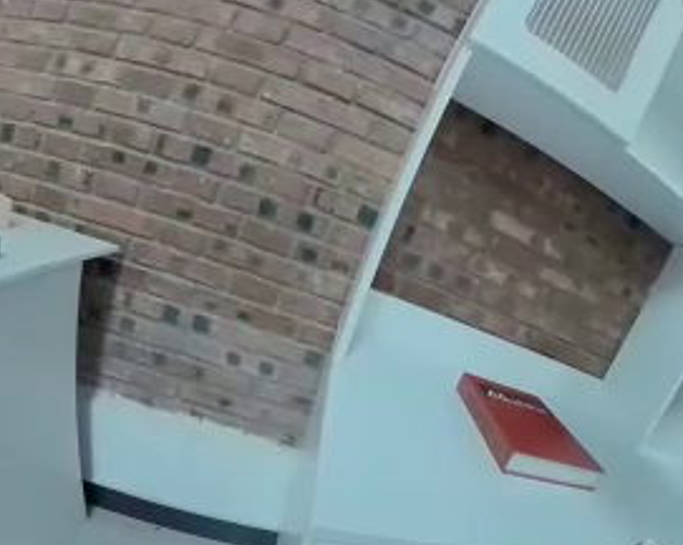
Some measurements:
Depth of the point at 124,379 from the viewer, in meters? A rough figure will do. 0.97 m
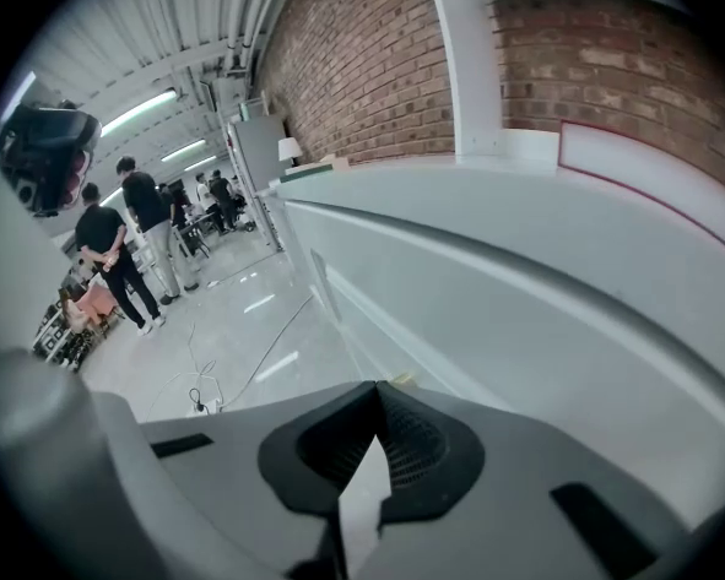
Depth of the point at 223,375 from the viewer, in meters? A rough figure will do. 0.90 m
